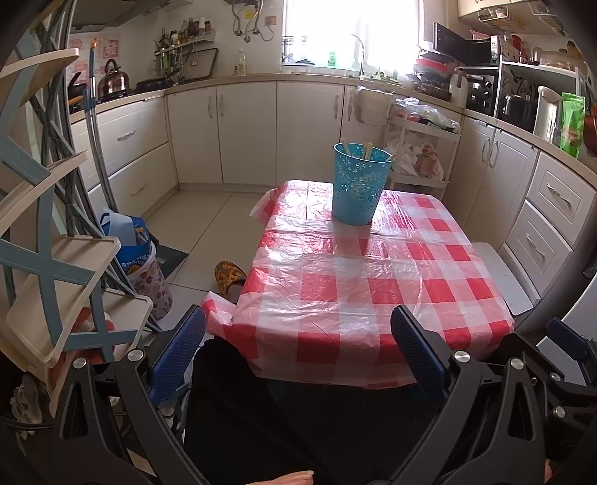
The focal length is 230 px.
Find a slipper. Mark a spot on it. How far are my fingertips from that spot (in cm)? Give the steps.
Where the fingertips would meet: pixel (296, 302), depth ≈ 13.1 cm
Slipper: pixel (227, 273), depth ≈ 86.8 cm
Ahead = object depth - fingertip depth = 86.8 - 13.1 = 73.7 cm
Right of the fingertips ≈ -27.4 cm
Down from the fingertips ≈ 8.7 cm
Total distance = √(ahead² + right² + down²) = √(73.7² + (-27.4)² + 8.7²) = 79.1 cm
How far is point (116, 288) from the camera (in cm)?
41.9
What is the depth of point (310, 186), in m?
0.64
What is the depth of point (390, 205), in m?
0.59
